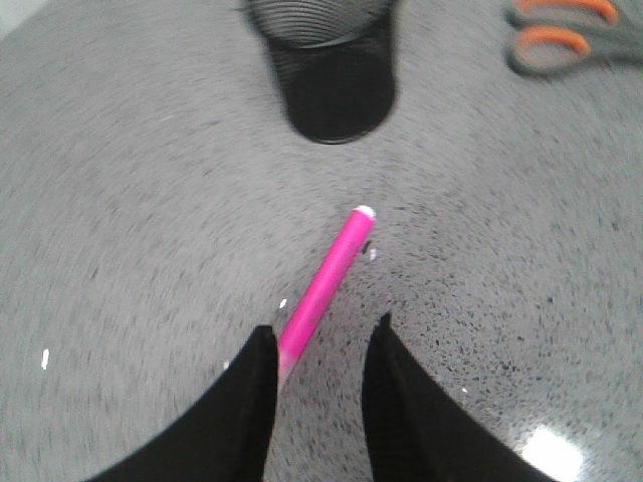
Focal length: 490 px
Operator: Is it the spot at pixel 133,407 or the spot at pixel 282,170 that's farther from the camera?
(a) the spot at pixel 133,407 (b) the spot at pixel 282,170
Robot: b
Operator: Tell me the distance from the viewpoint to the spot at pixel 218,267.
(a) 15.7 centimetres (b) 129.6 centimetres (c) 31.8 centimetres (d) 64.2 centimetres
Robot: c
Operator: How far from the camera would you say the spot at pixel 579,388 is?
(a) 12.0 centimetres (b) 25.4 centimetres (c) 5.7 centimetres
Robot: b
Operator: How far into the scene is the spot at pixel 97,364, counting from the camera?
(a) 30.6 centimetres (b) 17.9 centimetres
Robot: a
